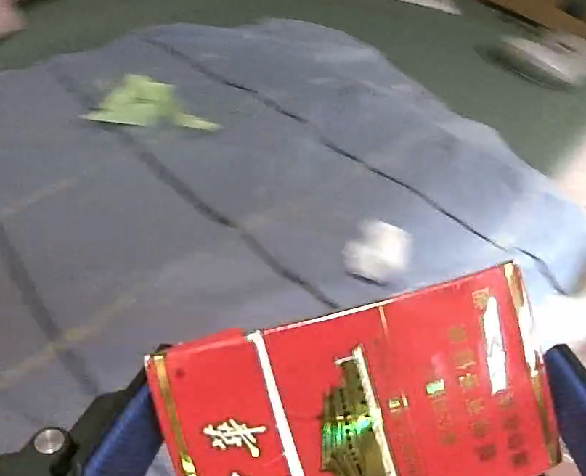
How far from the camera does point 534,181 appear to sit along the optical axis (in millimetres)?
465

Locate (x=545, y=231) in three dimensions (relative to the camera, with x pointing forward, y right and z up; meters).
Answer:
(0.405, 0.257, 0.006)

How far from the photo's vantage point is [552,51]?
29.72 inches

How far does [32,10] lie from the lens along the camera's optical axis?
751 mm

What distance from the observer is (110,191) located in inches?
14.93

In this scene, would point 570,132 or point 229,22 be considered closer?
point 570,132

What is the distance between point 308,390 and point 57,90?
56.0 centimetres

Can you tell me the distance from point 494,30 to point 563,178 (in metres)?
0.686

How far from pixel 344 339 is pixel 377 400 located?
0.016 metres

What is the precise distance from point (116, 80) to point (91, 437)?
0.547 meters

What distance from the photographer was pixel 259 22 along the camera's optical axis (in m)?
0.726

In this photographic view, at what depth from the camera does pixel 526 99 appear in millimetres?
664

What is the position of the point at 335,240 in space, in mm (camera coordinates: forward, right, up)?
(366, 35, -2)

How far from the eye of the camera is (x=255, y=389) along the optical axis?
94 millimetres

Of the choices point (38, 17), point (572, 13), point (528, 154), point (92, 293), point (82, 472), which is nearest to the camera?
point (82, 472)

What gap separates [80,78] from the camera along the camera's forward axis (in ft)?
1.736

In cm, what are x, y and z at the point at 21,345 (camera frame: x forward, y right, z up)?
(26.0, -18.9, -7.3)

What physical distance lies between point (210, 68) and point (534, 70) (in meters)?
0.592

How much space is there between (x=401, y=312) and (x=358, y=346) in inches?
0.48

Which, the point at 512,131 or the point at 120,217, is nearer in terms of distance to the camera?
the point at 120,217

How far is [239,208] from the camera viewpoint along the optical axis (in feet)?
1.247

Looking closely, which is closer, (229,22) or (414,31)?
(229,22)

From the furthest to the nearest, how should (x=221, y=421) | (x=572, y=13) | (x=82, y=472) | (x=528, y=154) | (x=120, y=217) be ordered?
(x=572, y=13) > (x=528, y=154) > (x=120, y=217) > (x=221, y=421) > (x=82, y=472)
